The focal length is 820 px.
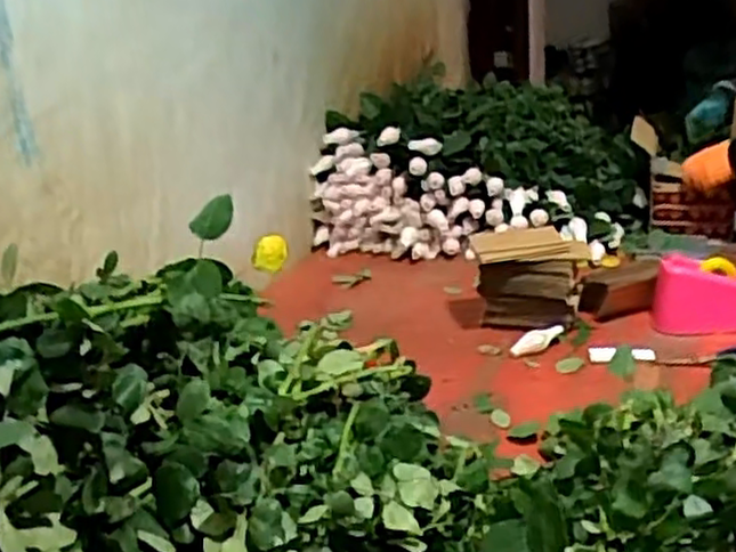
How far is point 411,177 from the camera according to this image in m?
1.68

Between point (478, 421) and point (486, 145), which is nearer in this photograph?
point (478, 421)

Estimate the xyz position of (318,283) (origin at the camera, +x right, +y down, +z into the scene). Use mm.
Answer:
(-93, 14, 1572)

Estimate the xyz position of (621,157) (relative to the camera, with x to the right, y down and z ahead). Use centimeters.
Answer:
(58.1, -27.1, 185.9)

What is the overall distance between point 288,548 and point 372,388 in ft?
0.83

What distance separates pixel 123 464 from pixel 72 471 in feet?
0.18

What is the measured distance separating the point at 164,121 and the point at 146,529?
627 mm

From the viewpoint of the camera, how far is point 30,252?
1054mm

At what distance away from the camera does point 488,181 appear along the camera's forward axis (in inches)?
67.26

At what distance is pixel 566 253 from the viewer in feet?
4.22

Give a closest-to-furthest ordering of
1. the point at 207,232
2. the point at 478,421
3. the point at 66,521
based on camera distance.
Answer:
the point at 66,521
the point at 207,232
the point at 478,421

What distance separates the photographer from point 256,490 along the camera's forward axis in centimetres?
70.1

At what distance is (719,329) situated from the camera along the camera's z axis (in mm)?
1284

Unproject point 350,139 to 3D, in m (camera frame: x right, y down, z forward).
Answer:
(-0.036, -0.292, 1.764)

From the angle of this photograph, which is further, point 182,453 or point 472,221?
point 472,221

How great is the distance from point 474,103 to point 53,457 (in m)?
1.67

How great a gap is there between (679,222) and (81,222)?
1.14 m

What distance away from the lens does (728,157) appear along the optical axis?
1.52 metres

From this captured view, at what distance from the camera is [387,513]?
0.75 metres

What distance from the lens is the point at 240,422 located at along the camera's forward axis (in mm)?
780

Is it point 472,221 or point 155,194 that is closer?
point 155,194

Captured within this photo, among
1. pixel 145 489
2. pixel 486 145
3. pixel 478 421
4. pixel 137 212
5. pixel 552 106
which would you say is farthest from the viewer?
pixel 552 106

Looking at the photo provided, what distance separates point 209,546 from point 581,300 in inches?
32.75
